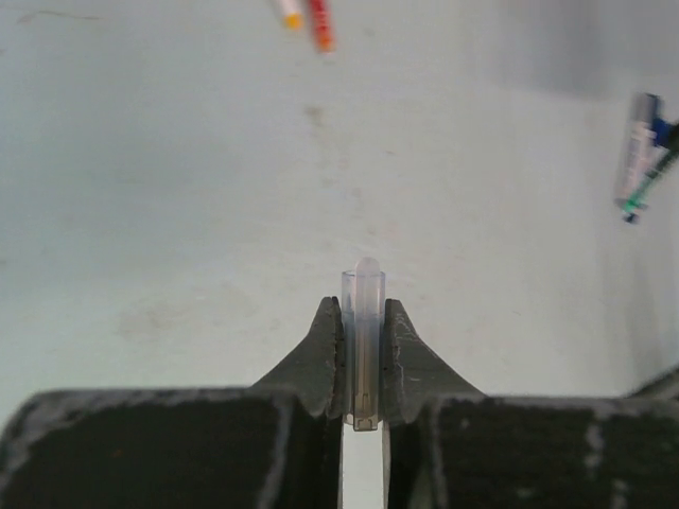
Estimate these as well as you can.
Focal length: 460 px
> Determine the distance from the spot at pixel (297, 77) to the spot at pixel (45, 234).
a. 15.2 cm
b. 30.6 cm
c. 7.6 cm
a.
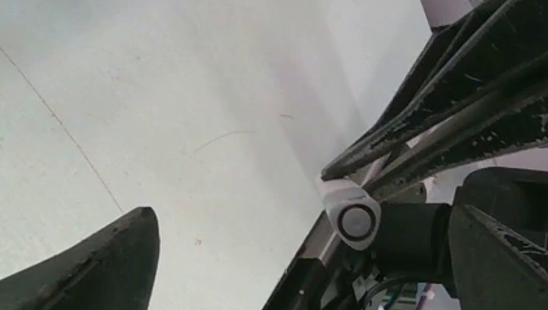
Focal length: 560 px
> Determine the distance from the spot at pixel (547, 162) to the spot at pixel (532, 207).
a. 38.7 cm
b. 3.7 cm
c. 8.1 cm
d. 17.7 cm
a.
